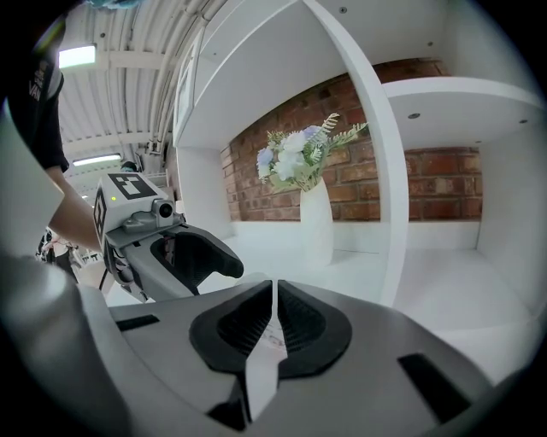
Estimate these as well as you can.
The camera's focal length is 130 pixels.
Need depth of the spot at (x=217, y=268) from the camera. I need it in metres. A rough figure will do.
Estimated at 0.16 m.

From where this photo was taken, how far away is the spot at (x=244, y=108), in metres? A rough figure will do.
The spot at (x=244, y=108) sits about 0.37 m away.

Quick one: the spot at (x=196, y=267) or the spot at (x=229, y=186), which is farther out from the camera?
That's the spot at (x=229, y=186).

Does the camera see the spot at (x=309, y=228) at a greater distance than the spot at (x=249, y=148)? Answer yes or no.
No

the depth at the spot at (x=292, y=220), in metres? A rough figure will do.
Approximately 0.54 m.

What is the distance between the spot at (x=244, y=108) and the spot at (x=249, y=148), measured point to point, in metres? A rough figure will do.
About 0.25 m, straight-line.

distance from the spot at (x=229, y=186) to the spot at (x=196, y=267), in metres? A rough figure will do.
Around 0.73 m.

